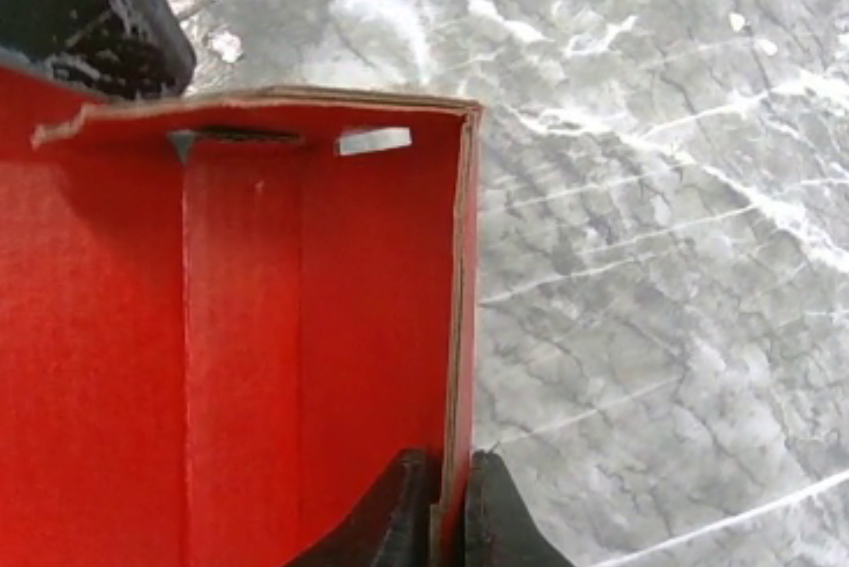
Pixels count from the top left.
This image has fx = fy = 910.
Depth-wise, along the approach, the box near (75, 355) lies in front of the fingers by 3.3 cm.
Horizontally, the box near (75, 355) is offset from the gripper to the left.
